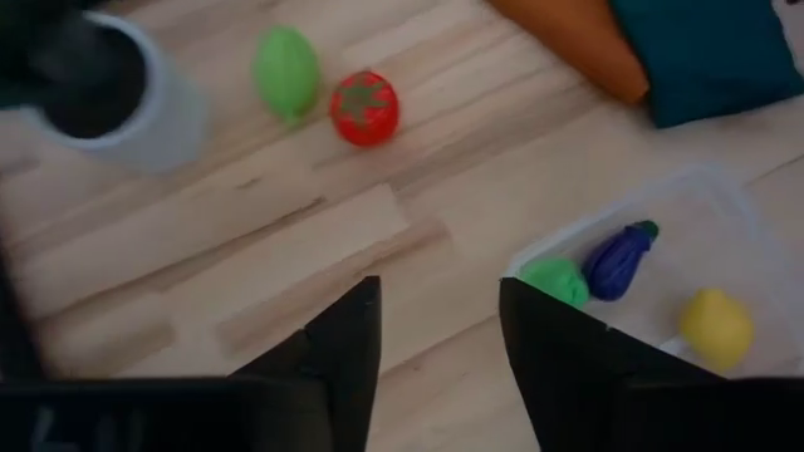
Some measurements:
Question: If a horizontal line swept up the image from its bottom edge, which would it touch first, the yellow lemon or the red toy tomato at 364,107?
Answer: the yellow lemon

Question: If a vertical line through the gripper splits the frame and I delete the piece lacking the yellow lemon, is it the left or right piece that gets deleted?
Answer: left

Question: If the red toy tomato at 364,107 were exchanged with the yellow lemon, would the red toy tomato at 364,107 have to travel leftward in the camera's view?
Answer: no

